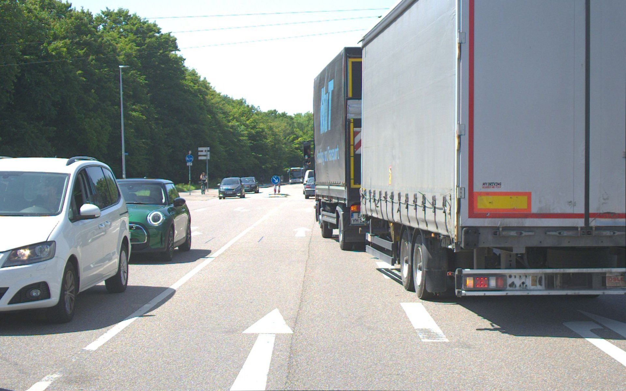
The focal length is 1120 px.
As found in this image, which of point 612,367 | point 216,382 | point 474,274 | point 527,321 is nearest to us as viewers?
point 216,382

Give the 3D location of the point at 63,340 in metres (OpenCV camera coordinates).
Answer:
(-2.29, 1.37, 10.33)

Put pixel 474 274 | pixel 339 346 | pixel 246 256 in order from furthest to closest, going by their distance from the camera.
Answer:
1. pixel 246 256
2. pixel 474 274
3. pixel 339 346

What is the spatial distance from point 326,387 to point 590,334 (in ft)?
12.3

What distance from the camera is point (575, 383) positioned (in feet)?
27.2

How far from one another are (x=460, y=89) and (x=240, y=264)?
8.61 m

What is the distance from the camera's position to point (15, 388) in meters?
8.03

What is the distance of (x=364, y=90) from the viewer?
769 inches

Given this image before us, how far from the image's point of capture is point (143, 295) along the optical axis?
1406 cm

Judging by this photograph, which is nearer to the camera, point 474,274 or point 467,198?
point 467,198

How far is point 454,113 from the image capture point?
11012 millimetres

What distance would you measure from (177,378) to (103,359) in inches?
42.1

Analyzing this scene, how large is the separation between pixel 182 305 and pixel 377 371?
485cm

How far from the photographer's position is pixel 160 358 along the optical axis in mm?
9400

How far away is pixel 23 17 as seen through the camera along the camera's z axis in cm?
7903

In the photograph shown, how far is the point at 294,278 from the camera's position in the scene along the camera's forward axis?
16220mm

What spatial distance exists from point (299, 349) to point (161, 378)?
1.75 meters

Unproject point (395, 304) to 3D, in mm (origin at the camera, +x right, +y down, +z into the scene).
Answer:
(1004, 1323, 13166)

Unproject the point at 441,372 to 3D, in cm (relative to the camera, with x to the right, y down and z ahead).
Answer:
(102, 141, 876)

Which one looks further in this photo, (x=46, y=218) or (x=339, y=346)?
(x=46, y=218)

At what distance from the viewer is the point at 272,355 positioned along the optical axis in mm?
9437

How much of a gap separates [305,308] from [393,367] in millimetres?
3926

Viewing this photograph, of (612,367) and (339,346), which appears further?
(339,346)
